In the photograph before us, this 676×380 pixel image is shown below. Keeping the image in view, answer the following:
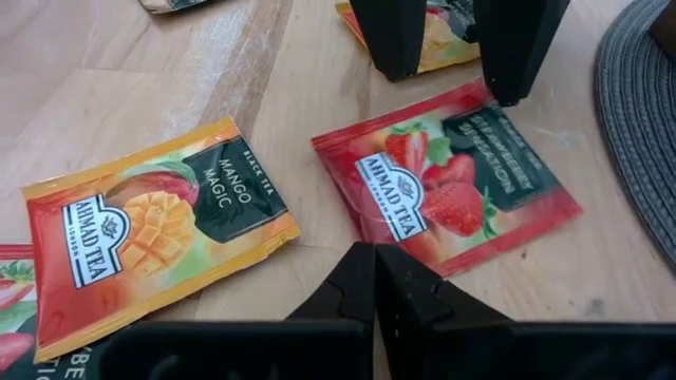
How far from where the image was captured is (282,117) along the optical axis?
0.477 feet

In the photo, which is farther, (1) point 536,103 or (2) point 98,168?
(1) point 536,103

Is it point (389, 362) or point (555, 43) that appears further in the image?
point (555, 43)

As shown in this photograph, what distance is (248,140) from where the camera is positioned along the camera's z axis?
0.138 meters

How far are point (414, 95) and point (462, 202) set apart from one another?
0.060 metres

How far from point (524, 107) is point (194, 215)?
144 mm

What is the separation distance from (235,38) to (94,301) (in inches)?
5.36

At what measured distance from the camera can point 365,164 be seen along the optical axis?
122 millimetres

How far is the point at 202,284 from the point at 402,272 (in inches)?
2.34

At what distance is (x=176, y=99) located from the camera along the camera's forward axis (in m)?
0.150

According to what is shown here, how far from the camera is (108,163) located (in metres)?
0.127

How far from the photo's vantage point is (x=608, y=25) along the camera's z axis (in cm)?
18.9

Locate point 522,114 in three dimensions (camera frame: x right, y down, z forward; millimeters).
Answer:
(80, -34, 150)

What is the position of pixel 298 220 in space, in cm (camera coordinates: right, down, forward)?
(-1.4, 1.0, 11.9)

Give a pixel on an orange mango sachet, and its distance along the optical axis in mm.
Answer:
[153,248], 105 mm

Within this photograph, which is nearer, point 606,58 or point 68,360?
point 68,360

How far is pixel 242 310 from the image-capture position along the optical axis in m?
0.102

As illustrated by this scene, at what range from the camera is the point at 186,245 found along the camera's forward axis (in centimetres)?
10.6
